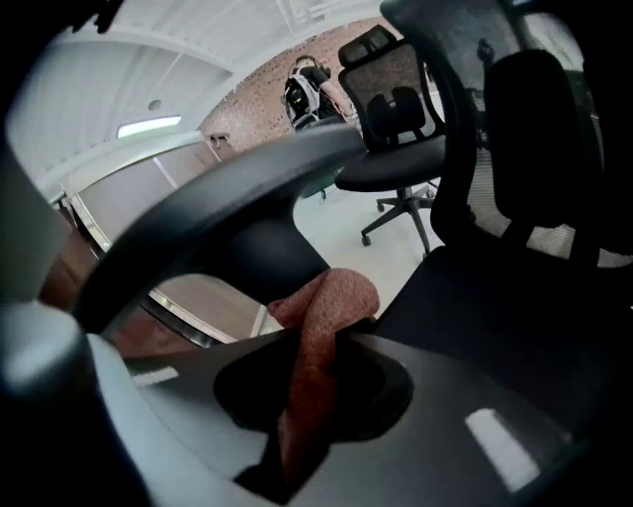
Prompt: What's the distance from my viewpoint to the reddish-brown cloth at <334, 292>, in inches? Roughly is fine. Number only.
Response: 4

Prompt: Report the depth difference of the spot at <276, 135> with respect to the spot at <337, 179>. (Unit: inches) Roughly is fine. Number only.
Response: 60

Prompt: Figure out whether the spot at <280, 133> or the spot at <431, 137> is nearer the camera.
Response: spot at <431, 137>

